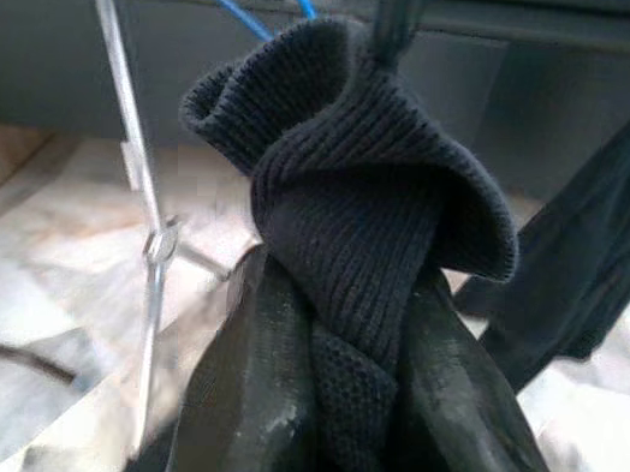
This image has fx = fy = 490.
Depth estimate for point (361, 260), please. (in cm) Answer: 6.2 cm
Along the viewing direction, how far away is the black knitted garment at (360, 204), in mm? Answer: 65 mm
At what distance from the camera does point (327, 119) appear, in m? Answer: 0.063 m
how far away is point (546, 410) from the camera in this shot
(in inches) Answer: 32.0 in
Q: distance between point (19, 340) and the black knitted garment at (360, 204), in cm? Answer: 98.2 cm
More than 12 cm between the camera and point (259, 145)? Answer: No
